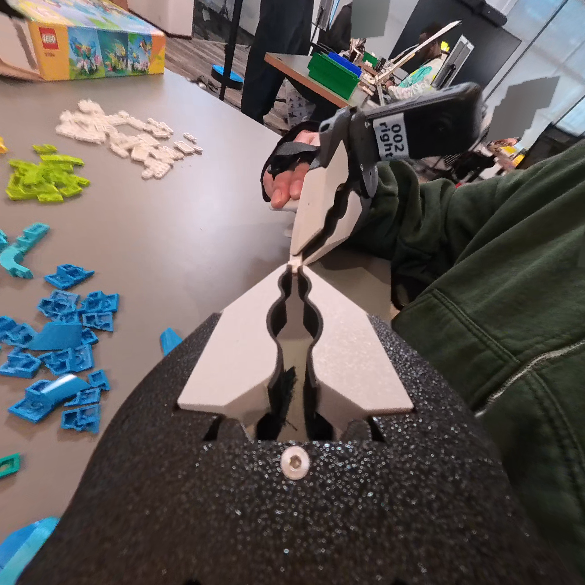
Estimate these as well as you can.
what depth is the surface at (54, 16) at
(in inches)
~12.5 in
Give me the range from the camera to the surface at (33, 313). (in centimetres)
~16.4 cm
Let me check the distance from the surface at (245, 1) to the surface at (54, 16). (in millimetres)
~5435 mm
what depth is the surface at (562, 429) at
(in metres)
~0.132 m
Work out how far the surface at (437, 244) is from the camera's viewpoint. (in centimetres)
~34.6 cm
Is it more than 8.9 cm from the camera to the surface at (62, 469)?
yep
